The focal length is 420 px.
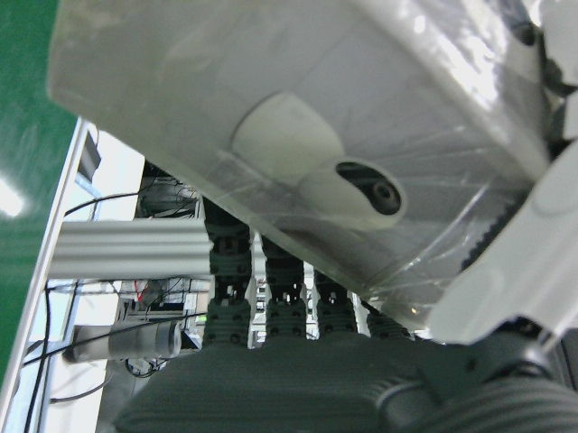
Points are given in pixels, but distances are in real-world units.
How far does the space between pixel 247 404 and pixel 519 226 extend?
0.195ft

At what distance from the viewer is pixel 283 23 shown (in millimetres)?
74

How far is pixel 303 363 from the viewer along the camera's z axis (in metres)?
0.089

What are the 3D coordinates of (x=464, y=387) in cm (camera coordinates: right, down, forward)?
(2.9, 2.8, 6.9)

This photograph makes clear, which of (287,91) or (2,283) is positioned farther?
(2,283)

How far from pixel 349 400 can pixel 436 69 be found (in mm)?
61

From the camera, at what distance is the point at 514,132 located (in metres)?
0.076

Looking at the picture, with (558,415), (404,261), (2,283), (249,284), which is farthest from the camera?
(2,283)

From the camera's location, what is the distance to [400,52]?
0.235ft

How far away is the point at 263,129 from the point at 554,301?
0.063m

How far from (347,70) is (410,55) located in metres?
0.011

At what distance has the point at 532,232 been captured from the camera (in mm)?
70

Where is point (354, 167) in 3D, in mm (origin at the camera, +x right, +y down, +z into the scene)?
(14, -11, 91)

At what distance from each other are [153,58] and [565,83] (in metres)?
0.080

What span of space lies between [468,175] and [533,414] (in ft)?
0.143

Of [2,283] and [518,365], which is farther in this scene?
[2,283]

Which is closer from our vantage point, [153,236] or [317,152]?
[317,152]

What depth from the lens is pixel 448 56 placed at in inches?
2.87

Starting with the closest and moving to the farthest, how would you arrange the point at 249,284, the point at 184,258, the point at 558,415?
the point at 558,415
the point at 249,284
the point at 184,258

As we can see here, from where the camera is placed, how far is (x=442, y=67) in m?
0.072

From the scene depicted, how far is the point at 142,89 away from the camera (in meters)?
0.092

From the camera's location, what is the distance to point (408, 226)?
0.321ft

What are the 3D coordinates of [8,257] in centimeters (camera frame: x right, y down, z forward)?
(-17.6, 2.4, 26.0)
